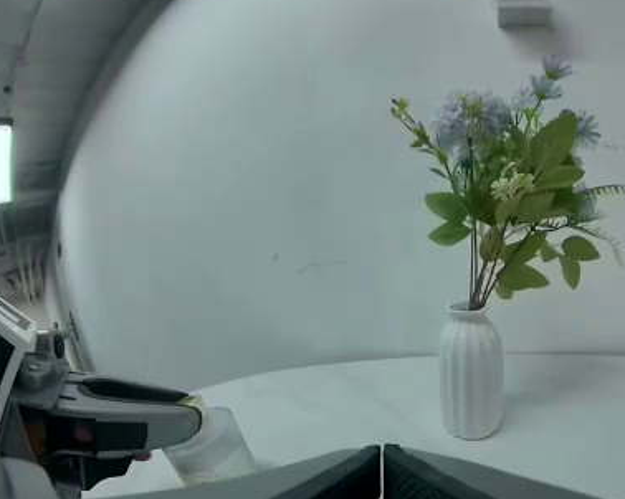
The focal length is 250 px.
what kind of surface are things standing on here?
a white table with a curved edge
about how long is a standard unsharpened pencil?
it's about 19 cm long, or roughly 7.5 inches.
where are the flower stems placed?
they're in a ribbed white vase on the table.
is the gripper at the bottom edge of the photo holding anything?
no, its dark jaw tips look closed together with nothing visible between them.
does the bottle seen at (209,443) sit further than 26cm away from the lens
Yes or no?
No.
